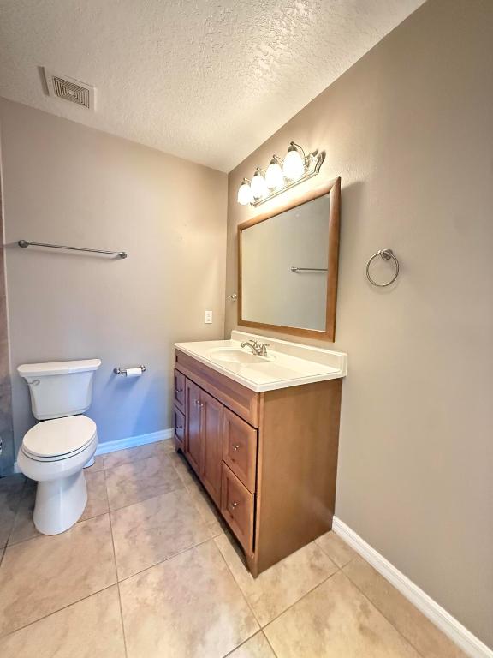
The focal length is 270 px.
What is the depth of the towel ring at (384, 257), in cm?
119.7
